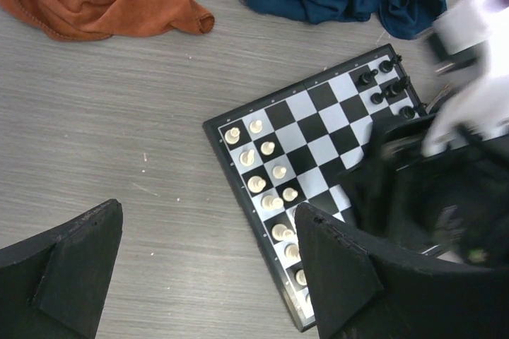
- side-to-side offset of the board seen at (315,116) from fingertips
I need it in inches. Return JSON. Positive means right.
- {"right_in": 5.3}
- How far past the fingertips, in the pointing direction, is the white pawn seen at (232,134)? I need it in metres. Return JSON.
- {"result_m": 0.180}
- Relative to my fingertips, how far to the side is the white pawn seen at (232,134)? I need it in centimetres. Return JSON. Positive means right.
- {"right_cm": 2.5}
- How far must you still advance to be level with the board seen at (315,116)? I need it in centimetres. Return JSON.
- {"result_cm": 22.4}
